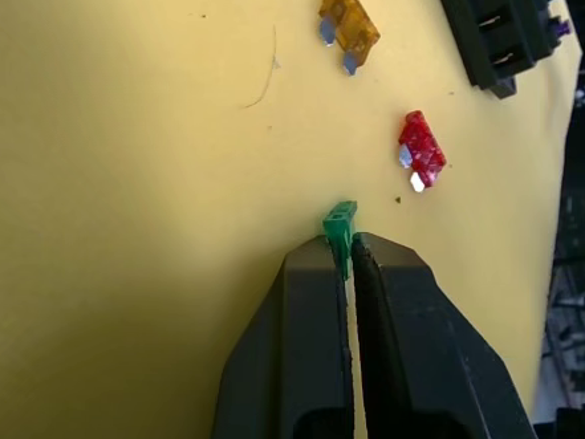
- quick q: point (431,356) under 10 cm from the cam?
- Yep
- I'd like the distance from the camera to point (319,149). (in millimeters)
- It's 113 mm away.
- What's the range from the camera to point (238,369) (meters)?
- 0.068 m or so.
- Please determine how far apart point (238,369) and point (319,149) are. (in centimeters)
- It comes to 5.8 cm.
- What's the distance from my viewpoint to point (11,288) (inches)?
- Its depth is about 2.4 in.
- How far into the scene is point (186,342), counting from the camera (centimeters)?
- About 7.7 cm.
